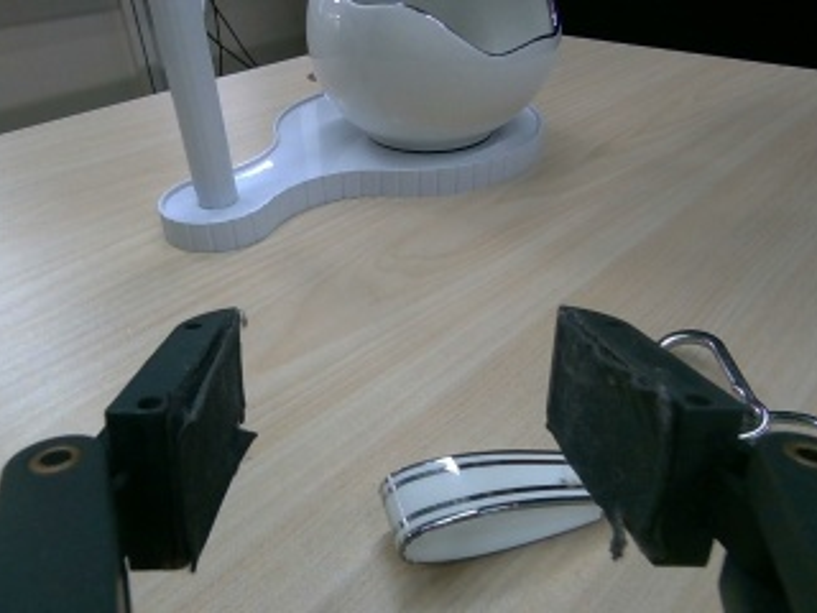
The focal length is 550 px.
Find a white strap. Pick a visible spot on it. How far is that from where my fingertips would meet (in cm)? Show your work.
Where the fingertips would meet: pixel (405, 338), depth ~ 11.2 cm
White strap: pixel (483, 501), depth ~ 12.2 cm
Ahead = object depth - fingertip depth = 12.2 - 11.2 = 1.0 cm
Right of the fingertips ~ 1.8 cm
Down from the fingertips ~ 3.7 cm
Total distance = sqrt(ahead**2 + right**2 + down**2) = sqrt(1.0**2 + 1.8**2 + 3.7**2) = 4.2 cm
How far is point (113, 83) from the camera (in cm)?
151.5
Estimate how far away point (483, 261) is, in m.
0.239
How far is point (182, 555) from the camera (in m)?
0.072
